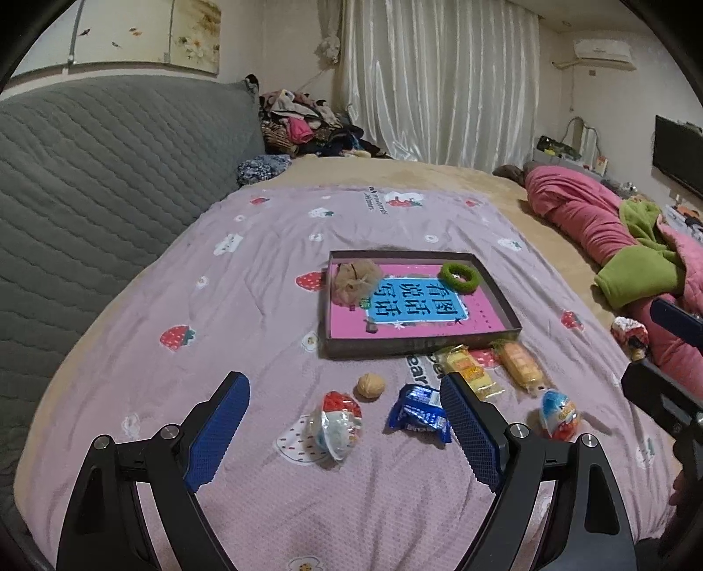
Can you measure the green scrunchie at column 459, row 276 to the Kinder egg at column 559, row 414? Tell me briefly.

roughly 34.2 centimeters

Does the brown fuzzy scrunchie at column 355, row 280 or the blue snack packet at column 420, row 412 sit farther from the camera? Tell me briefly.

The brown fuzzy scrunchie, by depth.

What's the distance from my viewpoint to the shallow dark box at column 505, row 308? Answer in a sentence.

It's roughly 41.1 centimeters from the lens.

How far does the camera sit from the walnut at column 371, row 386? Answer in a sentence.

Its depth is about 30.3 centimeters.

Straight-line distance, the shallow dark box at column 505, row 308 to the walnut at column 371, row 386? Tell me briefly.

Close to 28.0 centimeters.

